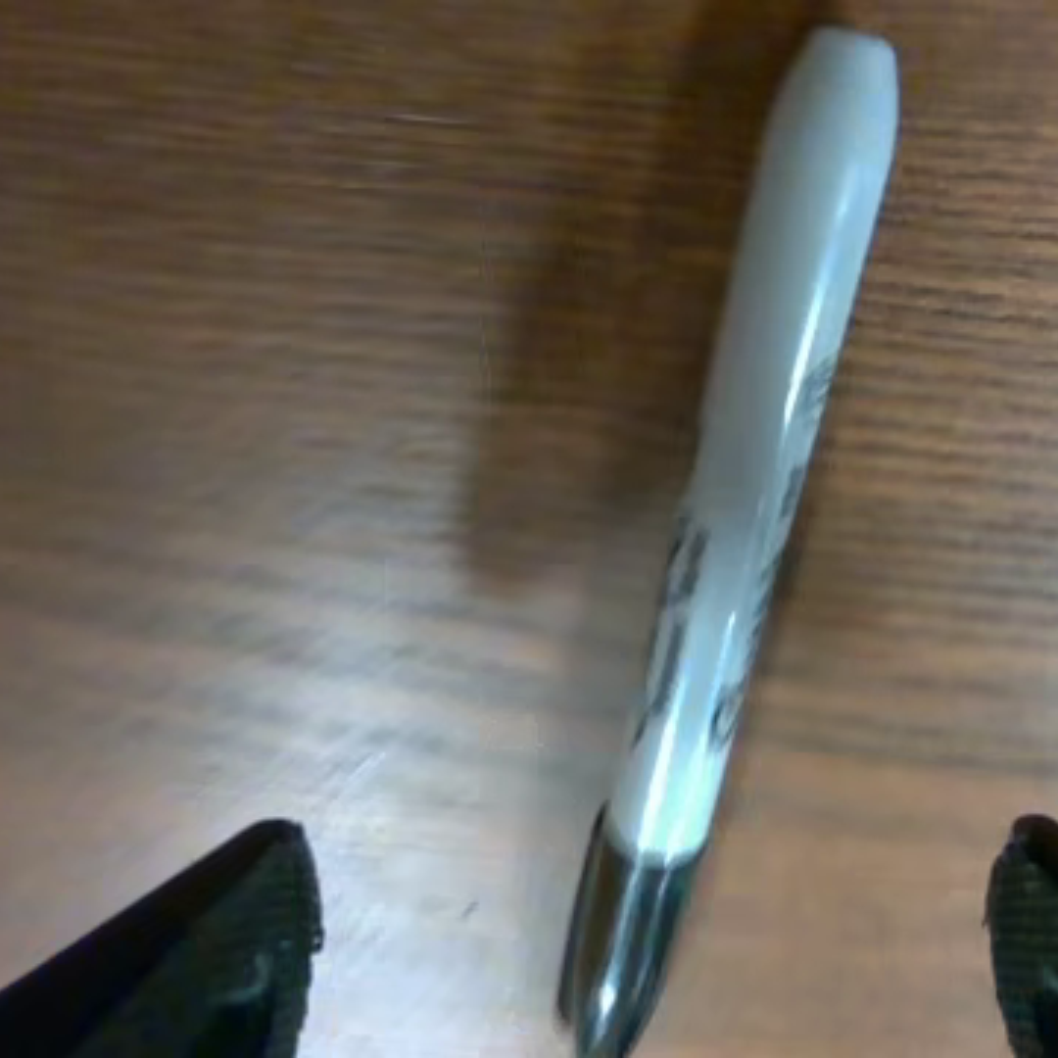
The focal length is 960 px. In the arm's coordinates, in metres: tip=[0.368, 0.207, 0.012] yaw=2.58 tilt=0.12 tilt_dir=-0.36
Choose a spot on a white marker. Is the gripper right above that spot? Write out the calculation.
White marker: pixel (827, 148)
Where the gripper would land: (673, 790)
Error right in the picture ≈ 0.011 m
Error up in the picture ≈ 0.066 m
Picture right, in the arm's axes = (cos(yaw), sin(yaw)) = (cos(2.58), sin(2.58)) = (-0.846, 0.533)
Picture up, in the arm's axes = (-sin(yaw), cos(yaw)) = (-0.533, -0.846)
Move = error right × picture right + error up × picture up = 0.011 × (-0.846, 0.533) + 0.066 × (-0.533, -0.846) = (-0.044, -0.050) m
New position = tip + move = (0.368, 0.207) + (-0.044, -0.050) = (0.324, 0.157) m
Distance to move = √((-0.044)² + (-0.050)²) = 0.067 m
Lined up (within 0.02 m)? 0.067 ≥ 0.02, so no
